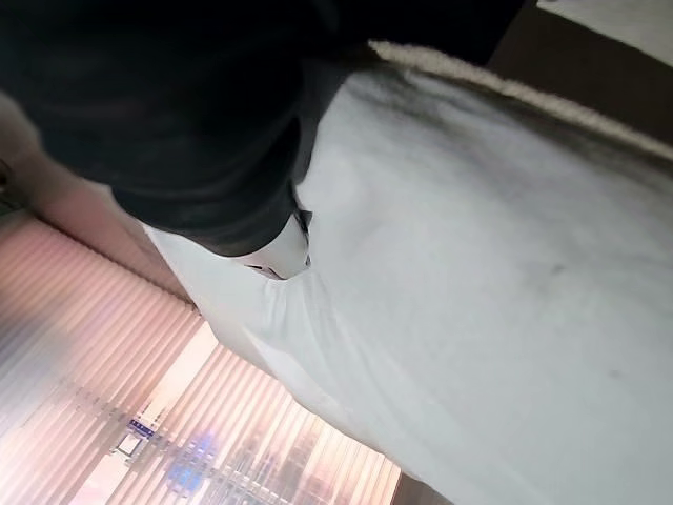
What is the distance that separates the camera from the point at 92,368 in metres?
1.676

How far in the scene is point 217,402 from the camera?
5.704 feet

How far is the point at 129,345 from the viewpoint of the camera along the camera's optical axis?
175.0 cm

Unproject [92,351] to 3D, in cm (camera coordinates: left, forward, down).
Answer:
(116.6, 170.3, 42.4)

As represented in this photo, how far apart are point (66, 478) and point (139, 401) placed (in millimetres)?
409

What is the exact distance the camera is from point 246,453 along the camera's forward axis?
5.509 feet

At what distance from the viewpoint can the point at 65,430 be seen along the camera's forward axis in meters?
1.558

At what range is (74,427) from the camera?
157.0 centimetres

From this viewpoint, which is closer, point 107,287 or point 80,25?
point 80,25

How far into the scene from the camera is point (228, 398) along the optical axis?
69.17 inches

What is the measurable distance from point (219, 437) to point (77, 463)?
2.053 feet

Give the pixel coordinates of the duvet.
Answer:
[473, 317]

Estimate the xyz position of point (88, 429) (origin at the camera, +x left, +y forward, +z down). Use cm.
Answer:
(109.9, 157.9, 76.3)

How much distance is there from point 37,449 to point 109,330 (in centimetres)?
58.7

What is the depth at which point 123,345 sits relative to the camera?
68.64 inches

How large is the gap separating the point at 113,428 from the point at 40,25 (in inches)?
76.70
